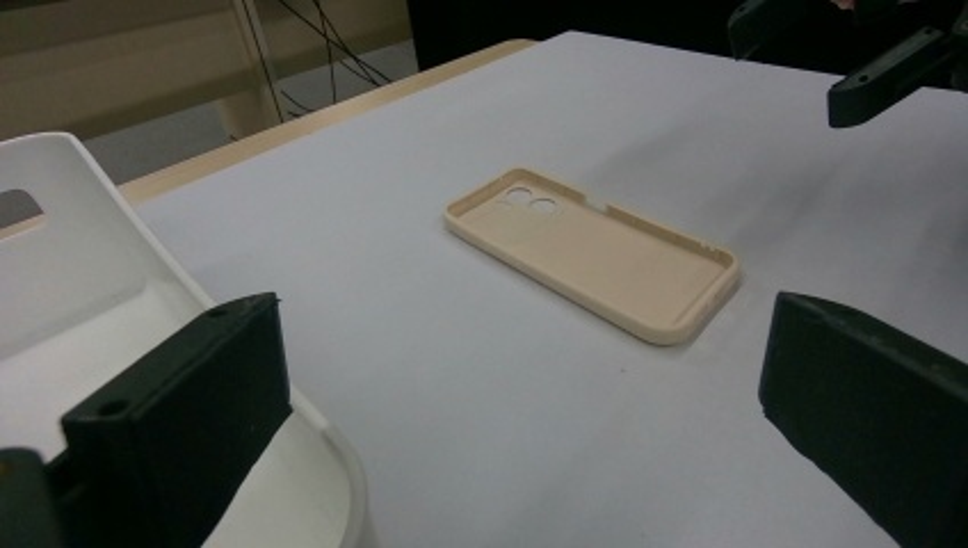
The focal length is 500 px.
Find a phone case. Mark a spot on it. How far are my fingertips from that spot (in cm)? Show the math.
Where the fingertips would meet: at (525, 307), depth ≈ 11.4 cm
Phone case: at (635, 270), depth ≈ 28.6 cm
Ahead = object depth - fingertip depth = 28.6 - 11.4 = 17.2 cm
Right of the fingertips ≈ 7.8 cm
Down from the fingertips ≈ -1.0 cm
Straight-line distance = √(ahead² + right² + down²) = √(17.2² + 7.8² + (-1.0)²) = 18.9 cm
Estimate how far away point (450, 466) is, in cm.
19.8
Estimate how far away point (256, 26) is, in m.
1.517
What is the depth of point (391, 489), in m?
0.192
